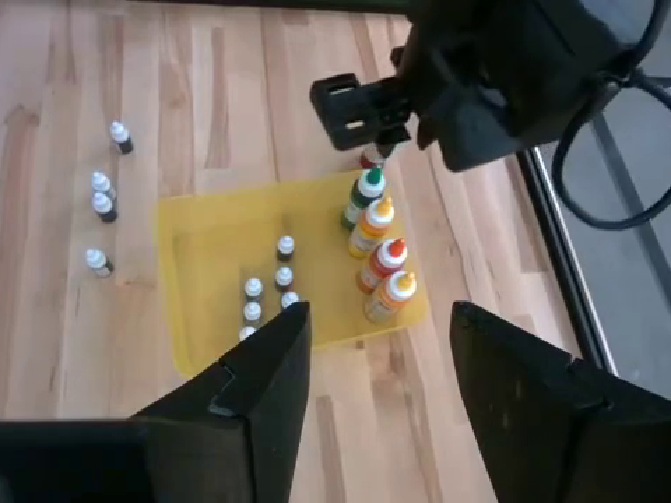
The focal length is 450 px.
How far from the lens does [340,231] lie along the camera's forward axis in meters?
0.56

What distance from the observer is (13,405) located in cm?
43.4

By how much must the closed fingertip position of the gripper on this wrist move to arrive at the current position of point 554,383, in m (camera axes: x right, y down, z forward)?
(0.020, 0.002, -0.041)

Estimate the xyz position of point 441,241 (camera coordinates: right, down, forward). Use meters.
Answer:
(0.136, -0.014, 0.583)

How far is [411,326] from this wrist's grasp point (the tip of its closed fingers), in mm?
433

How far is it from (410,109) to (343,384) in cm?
29.9

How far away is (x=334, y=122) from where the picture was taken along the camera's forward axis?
12.61 inches

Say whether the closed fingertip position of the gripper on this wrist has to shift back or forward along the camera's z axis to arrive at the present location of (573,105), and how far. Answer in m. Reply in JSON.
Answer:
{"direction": "forward", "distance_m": 0.119}

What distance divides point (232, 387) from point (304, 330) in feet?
0.09

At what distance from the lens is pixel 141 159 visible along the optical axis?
555 millimetres

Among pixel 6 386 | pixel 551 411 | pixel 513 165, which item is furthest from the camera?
pixel 513 165

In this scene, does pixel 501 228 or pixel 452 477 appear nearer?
pixel 452 477

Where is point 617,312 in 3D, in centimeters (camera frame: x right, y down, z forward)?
(100.9, 21.7, 159.5)

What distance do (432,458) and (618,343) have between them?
1389 millimetres

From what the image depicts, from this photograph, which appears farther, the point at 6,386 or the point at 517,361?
the point at 6,386

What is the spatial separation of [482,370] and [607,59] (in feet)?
0.61

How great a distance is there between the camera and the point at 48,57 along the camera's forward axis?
58.8 centimetres

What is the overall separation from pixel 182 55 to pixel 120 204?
9.46 inches

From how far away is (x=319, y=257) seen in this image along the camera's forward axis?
0.55 meters

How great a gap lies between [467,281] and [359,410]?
208mm

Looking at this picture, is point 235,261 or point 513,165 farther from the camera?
point 513,165

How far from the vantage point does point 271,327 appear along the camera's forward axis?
0.09m

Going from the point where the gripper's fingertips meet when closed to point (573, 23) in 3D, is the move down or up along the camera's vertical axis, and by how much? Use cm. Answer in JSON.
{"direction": "up", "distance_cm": 12.5}

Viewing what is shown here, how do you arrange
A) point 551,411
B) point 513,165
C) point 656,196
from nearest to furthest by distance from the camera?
point 551,411 < point 513,165 < point 656,196

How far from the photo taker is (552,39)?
0.711ft

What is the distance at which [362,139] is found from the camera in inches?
12.95

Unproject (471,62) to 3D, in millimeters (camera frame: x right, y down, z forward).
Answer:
(86, -120, 283)
